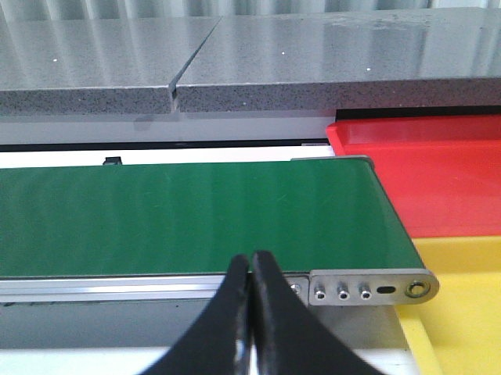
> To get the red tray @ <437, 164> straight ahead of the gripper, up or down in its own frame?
down
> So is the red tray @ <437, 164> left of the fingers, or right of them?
right
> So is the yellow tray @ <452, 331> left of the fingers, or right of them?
right
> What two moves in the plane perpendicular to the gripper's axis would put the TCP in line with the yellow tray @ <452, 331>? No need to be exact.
right by 15 cm / down by 13 cm
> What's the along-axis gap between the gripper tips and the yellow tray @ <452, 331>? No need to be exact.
approximately 13 cm
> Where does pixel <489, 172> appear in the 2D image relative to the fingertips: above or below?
above
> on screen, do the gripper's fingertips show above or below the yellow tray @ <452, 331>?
above
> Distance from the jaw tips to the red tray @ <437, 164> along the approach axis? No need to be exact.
approximately 37 cm
